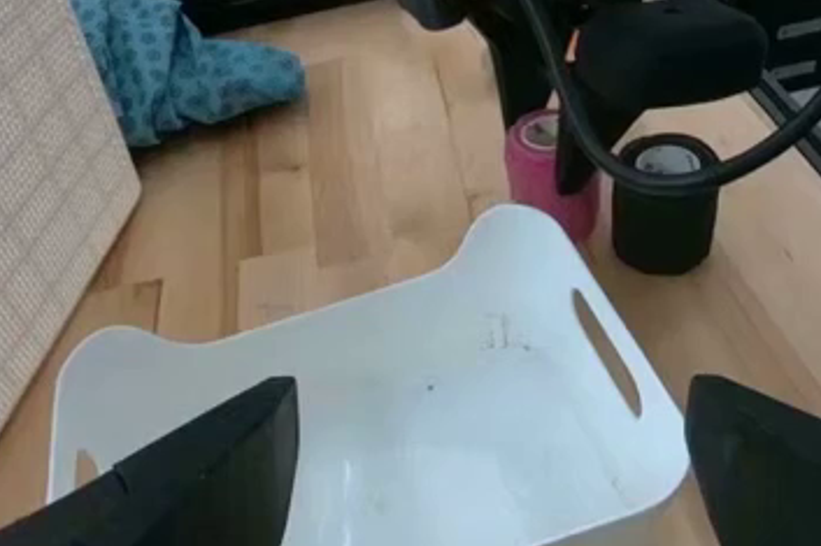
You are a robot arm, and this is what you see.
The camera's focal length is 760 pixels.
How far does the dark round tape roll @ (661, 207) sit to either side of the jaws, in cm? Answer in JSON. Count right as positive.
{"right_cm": 9.5}
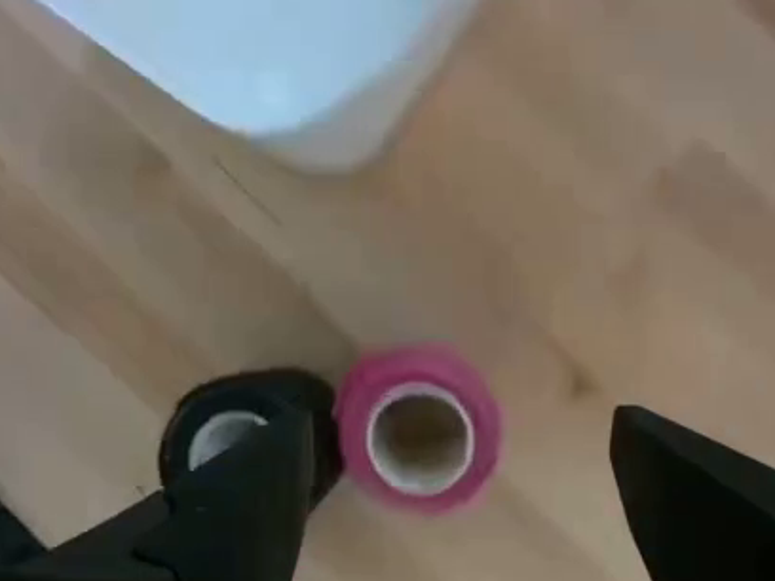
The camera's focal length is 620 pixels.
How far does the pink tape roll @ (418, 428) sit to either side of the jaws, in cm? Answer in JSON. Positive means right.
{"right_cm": -1.1}
